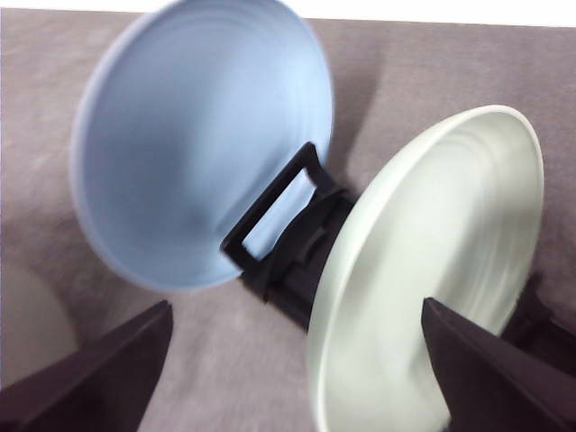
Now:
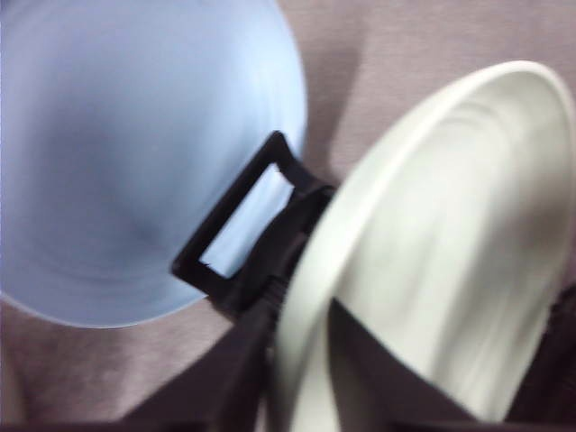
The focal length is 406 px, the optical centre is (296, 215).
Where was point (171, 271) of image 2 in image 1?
[221, 248]
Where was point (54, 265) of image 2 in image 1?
[133, 236]
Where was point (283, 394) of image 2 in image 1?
moved
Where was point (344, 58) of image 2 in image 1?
[363, 83]
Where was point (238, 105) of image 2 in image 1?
[278, 119]
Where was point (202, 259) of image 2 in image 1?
[243, 242]
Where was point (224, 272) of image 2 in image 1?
[256, 256]
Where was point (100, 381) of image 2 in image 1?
hidden
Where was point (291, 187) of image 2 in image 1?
[314, 187]
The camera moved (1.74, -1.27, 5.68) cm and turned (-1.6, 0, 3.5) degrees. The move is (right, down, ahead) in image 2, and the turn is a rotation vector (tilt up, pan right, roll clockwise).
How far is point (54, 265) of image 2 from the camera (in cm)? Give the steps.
Same point in image 1: (133, 236)
Lens distortion: small
Corrected for the turn = (133, 236) rotated by (1.6, 0, -3.5) degrees = (134, 235)
Disparity in x = 134 - 54 = 80 px
Pixels from centre = 134 - 296 = -162 px
Depth = (focal length * move right - pixels from centre * move ahead) / disparity = (406 * 1.74 - (-162) * 5.68) / 80 = (706.44 - (-920.16)) / 80 = 1626.6 / 80 = 20.3 cm
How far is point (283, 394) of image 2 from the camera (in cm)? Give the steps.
Same point in image 1: it moved, so can't triangulate
Depth by eye ~ 9.6 cm
